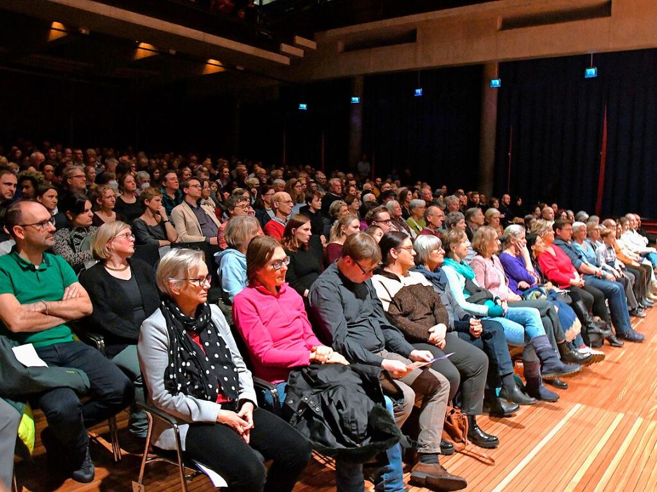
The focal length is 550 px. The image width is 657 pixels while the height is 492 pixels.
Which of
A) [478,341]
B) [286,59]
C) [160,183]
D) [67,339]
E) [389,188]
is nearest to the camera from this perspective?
[67,339]

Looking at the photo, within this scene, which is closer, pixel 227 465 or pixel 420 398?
pixel 227 465

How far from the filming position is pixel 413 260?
293 centimetres

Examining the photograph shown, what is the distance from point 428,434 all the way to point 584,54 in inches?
364

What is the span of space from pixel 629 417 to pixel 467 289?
3.78ft

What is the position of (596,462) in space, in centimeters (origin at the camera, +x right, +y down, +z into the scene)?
(129, 104, 262)

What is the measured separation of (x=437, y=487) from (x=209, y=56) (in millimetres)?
9290

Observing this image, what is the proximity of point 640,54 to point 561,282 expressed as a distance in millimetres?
6823

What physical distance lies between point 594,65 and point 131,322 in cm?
997

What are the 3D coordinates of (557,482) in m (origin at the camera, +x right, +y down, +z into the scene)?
(1.02, 1.05, 2.43)

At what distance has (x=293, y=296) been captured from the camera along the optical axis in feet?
7.73

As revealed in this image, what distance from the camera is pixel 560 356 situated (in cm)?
381

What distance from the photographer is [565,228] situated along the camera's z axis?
16.9 ft

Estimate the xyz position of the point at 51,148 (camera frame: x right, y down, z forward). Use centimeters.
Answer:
(-435, -153, 855)

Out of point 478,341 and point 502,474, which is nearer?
point 502,474

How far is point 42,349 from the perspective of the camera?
2.17 m

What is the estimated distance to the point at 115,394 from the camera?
216 centimetres

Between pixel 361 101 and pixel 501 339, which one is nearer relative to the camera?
pixel 501 339

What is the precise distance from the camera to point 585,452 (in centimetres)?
272

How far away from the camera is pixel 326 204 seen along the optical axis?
6938 millimetres

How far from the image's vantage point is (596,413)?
3197mm

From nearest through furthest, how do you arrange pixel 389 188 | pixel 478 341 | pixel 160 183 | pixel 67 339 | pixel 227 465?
pixel 227 465 → pixel 67 339 → pixel 478 341 → pixel 160 183 → pixel 389 188

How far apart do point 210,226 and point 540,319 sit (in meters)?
2.72
